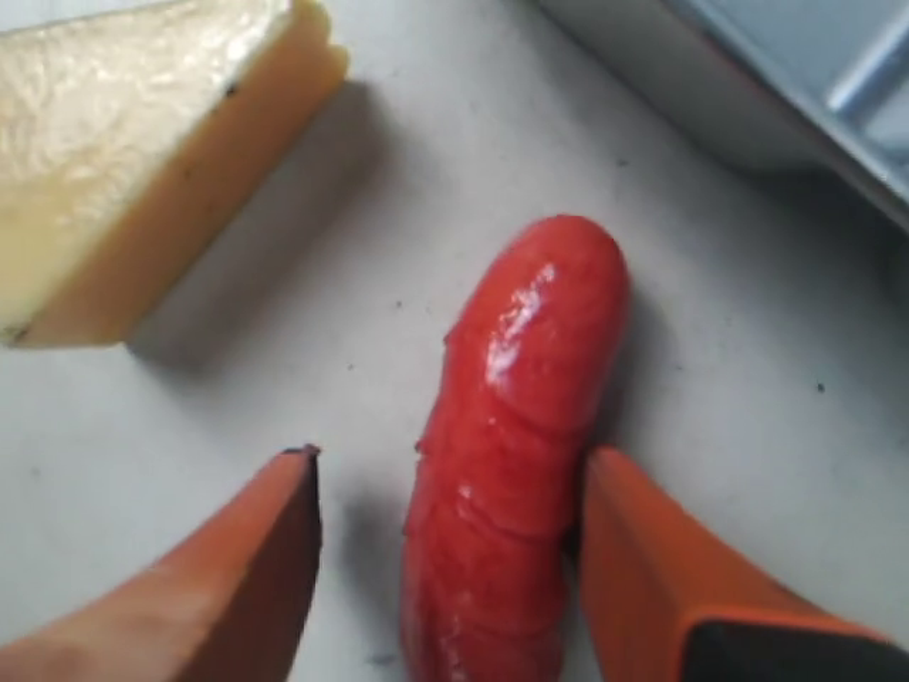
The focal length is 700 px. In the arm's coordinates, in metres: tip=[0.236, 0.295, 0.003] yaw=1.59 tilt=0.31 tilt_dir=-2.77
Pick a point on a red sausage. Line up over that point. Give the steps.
Red sausage: at (514, 439)
Where the gripper would land: (449, 496)
Error right in the picture: about 0.010 m
Error up in the picture: about 0.014 m
Picture right, in the arm's axes = (cos(yaw), sin(yaw)) = (cos(1.59), sin(1.59)) = (-0.019, 1.000)
Picture up, in the arm's axes = (-sin(yaw), cos(yaw)) = (-1.000, -0.019)
Move = error right * picture right + error up * picture up = 0.010 * (-0.019, 1.000) + 0.014 * (-1.000, -0.019) = (-0.014, 0.010) m
Target = tip + move = (0.236, 0.295) + (-0.014, 0.010) = (0.222, 0.305) m
Distance to move = sqrt((-0.014)^2 + 0.010^2) = 0.017 m
Already lined up (within 0.02 m)? 0.017 < 0.02, so yes
